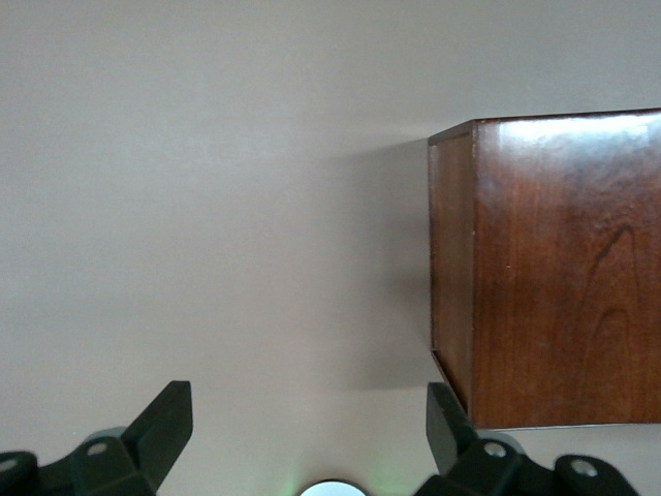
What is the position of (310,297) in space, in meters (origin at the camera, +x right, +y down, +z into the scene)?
(-0.038, 0.072, 0.652)

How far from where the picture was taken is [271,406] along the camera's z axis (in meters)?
0.690

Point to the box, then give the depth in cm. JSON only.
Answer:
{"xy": [559, 269], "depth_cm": 41.9}

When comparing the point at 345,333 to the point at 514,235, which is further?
the point at 345,333

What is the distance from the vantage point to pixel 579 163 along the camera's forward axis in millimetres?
399

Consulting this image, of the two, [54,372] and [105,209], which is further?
[54,372]

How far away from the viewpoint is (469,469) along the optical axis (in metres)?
0.099

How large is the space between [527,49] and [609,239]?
1.067ft

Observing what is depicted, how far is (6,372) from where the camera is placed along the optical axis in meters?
0.683

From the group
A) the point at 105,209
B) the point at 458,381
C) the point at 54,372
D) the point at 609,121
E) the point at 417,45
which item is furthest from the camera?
the point at 54,372

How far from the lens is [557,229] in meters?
0.412

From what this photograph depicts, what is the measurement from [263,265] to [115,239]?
24.2 centimetres

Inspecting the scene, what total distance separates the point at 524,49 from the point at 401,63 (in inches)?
7.04

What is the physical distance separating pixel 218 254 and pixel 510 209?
1.430ft

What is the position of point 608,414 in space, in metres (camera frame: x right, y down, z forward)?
(0.312, 0.184, 0.450)

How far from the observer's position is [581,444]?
695 millimetres

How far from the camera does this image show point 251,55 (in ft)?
1.912

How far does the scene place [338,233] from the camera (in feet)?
2.069
